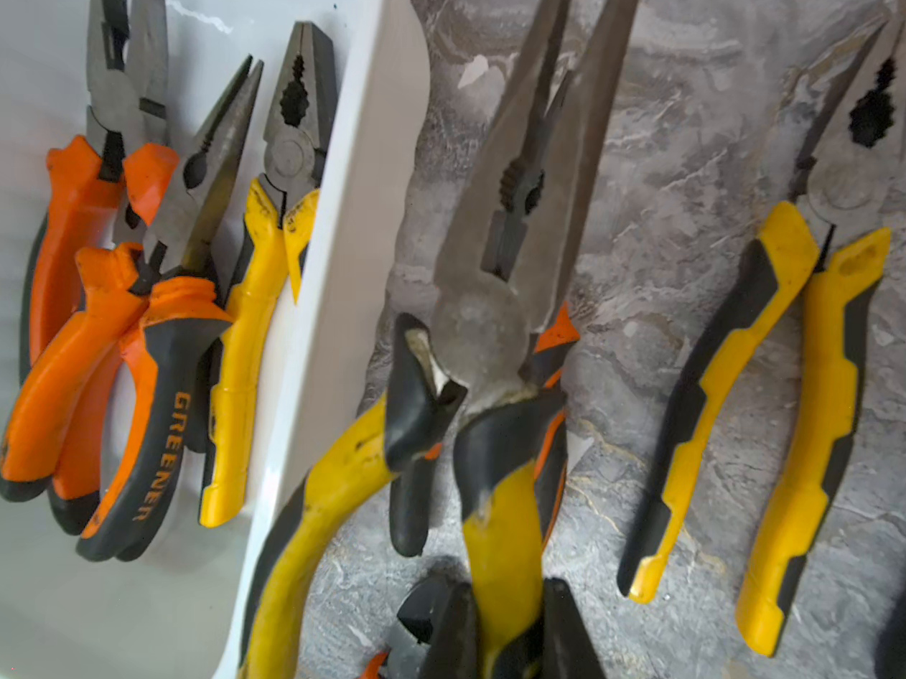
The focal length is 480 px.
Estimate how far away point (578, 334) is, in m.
0.161
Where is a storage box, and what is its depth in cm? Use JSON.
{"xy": [106, 644], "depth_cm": 16.2}
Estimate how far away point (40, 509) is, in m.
0.194
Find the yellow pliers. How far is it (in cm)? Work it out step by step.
Position in the image: (283, 192)
Edges: (216, 526), (318, 27)
Size in the image = √((318 - 216)² + (526 - 27)²) = 509 px
Physical size ≈ 17.8 cm
Distance from the camera = focal length · physical size / size in the image = 480 · 17.8 / 509 = 16.8 cm
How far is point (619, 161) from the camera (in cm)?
16.4
